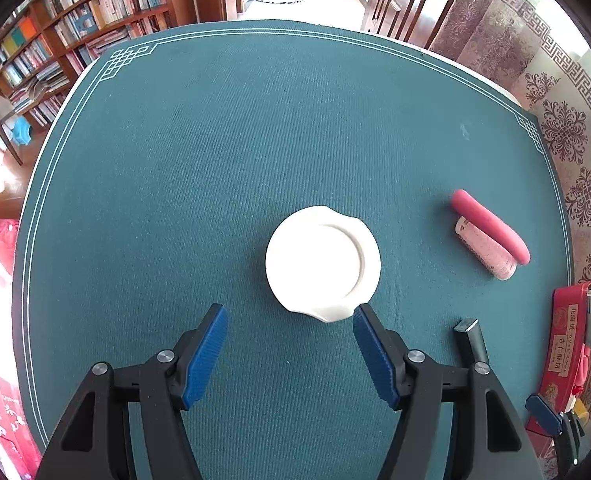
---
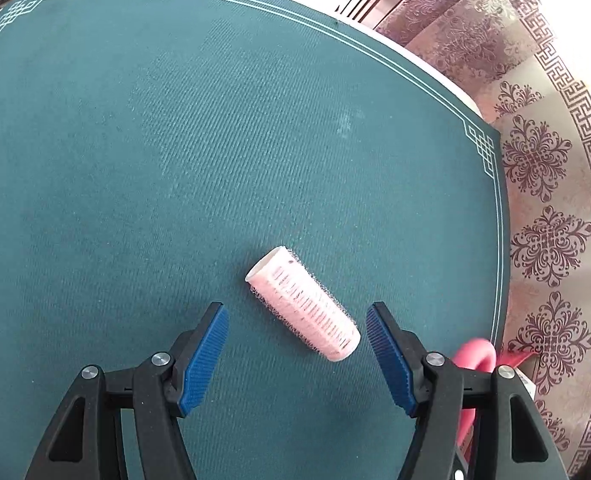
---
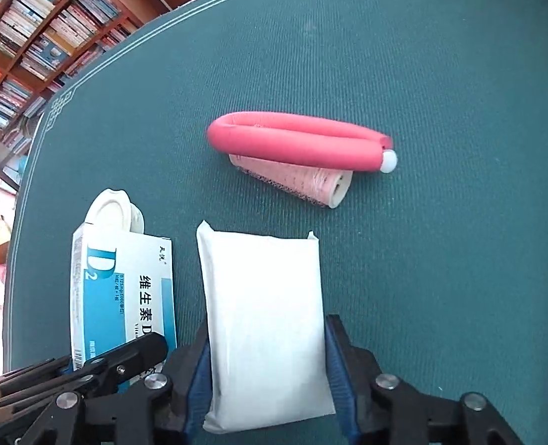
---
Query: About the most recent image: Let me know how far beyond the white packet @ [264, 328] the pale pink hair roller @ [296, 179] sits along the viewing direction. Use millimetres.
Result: roughly 59 millimetres
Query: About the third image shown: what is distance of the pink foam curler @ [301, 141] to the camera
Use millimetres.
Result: roughly 143 millimetres
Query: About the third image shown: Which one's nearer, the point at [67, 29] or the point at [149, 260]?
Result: the point at [149, 260]
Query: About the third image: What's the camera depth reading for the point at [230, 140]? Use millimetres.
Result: roughly 162 millimetres
